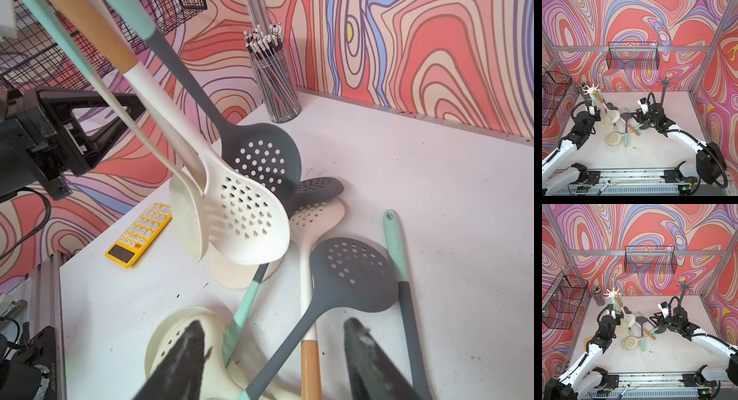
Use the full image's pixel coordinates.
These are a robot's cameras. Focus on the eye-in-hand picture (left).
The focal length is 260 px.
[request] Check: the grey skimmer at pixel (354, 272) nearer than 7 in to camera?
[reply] No.
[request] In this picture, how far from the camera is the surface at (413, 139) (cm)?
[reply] Around 46 cm.
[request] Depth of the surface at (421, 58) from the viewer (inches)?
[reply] Around 18 in.
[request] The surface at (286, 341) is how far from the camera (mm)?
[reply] Around 277 mm.
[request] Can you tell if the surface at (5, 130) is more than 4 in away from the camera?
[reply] Yes.
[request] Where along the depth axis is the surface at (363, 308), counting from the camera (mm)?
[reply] Around 275 mm.
